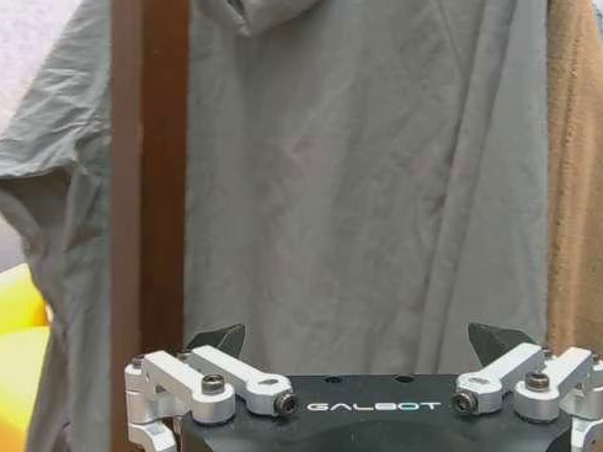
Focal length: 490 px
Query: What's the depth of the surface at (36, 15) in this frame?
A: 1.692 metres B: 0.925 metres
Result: A: 1.692 metres
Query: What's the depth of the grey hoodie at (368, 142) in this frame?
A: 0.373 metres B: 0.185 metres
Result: A: 0.373 metres
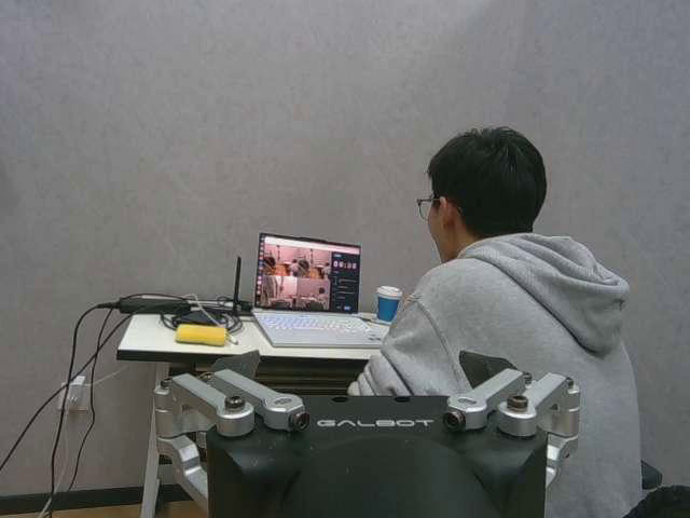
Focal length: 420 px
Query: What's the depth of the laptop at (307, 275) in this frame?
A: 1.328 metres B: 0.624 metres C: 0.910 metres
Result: A: 1.328 metres
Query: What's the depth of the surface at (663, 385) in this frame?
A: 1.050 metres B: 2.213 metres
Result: A: 1.050 metres
